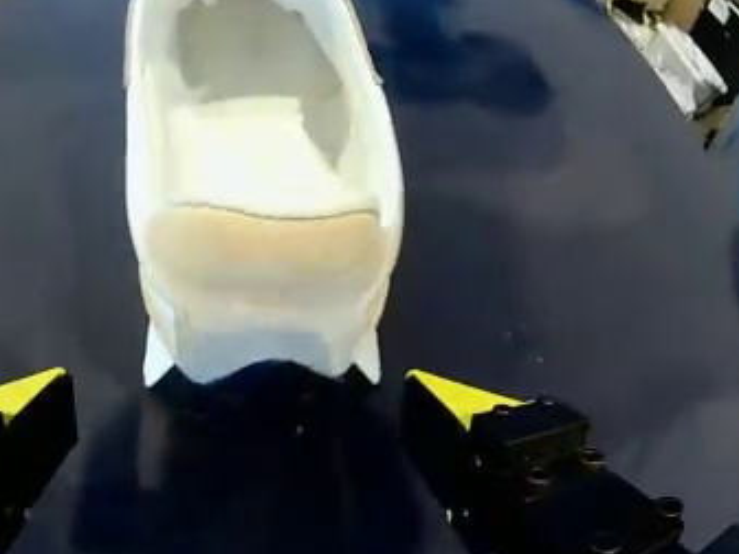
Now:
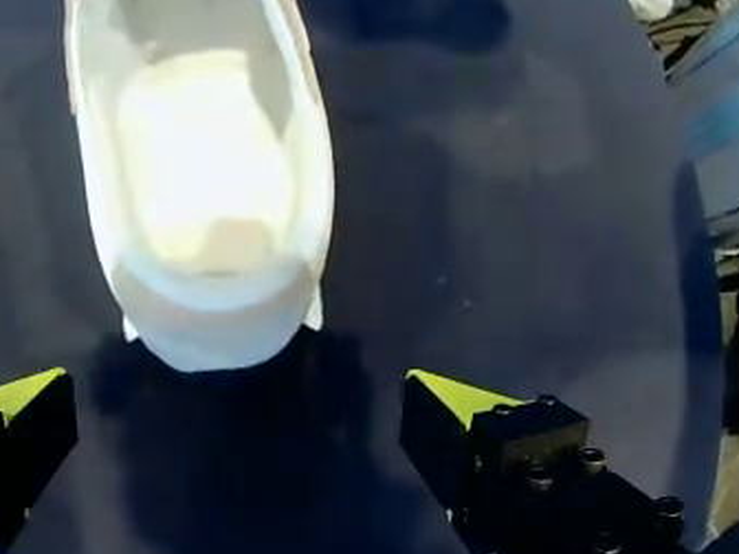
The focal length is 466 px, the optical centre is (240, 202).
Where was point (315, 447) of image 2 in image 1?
[368, 526]
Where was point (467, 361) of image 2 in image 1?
hidden
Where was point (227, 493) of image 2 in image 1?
out of view
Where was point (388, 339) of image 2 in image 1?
hidden
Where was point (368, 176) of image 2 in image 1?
[423, 231]
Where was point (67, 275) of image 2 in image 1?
[91, 315]
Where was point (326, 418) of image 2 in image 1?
[382, 492]
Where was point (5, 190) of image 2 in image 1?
[37, 223]
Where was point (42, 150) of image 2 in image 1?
[82, 189]
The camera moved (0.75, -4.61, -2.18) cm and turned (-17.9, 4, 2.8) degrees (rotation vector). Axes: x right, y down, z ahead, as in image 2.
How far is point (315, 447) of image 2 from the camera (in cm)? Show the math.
Match in image 1: (368, 526)
Lens distortion: too large to triangulate
Estimated depth ≈ 20.5 cm
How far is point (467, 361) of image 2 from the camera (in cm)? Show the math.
Match in image 1: hidden, so can't triangulate
Estimated depth ≈ 21.8 cm
